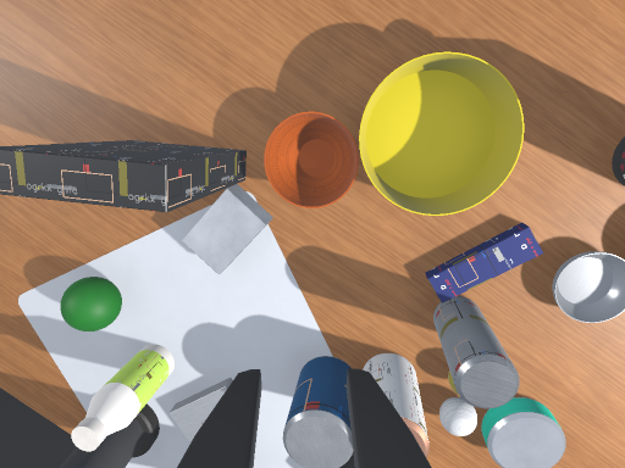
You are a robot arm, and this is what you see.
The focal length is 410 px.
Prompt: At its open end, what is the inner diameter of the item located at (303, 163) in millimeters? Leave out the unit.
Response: 92

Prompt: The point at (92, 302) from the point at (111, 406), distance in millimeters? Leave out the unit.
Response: 118

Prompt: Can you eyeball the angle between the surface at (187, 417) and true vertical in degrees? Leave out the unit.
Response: 90

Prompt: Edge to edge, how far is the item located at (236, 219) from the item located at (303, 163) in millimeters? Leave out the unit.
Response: 40

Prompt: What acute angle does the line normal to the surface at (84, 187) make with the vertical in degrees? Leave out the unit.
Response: 0

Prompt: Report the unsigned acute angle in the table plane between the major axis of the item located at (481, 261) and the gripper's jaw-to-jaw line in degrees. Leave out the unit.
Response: 33

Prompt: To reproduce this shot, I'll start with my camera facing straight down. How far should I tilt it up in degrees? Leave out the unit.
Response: 16

